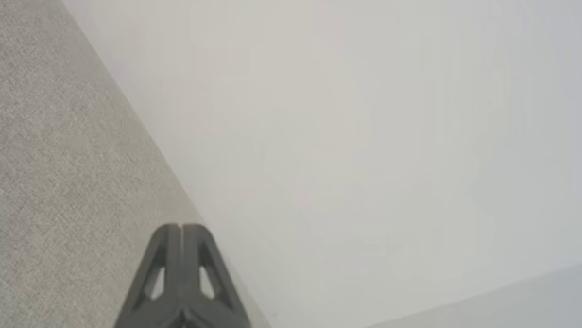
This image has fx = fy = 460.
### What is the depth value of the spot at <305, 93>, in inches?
24.9

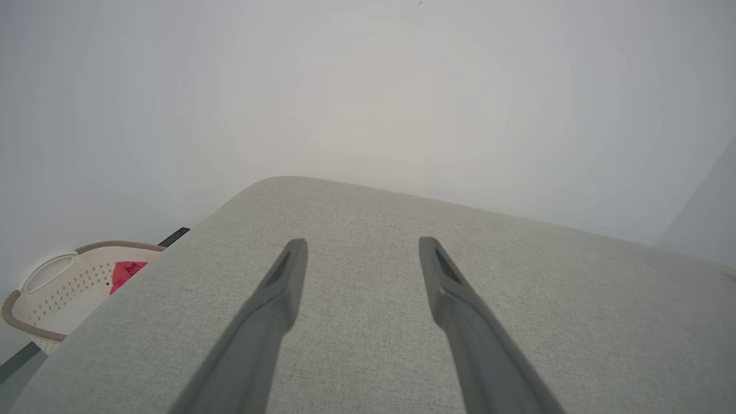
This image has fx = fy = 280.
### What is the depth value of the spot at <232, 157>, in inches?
30.1

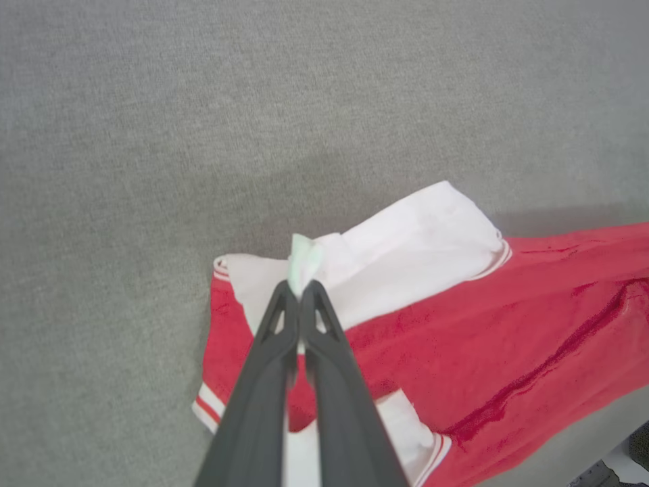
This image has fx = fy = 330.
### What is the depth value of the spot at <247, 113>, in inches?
8.0

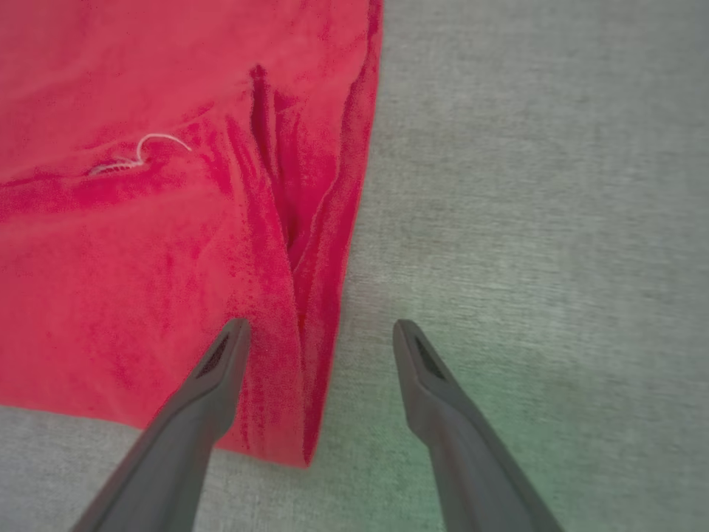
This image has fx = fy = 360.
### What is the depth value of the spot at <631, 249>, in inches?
4.9

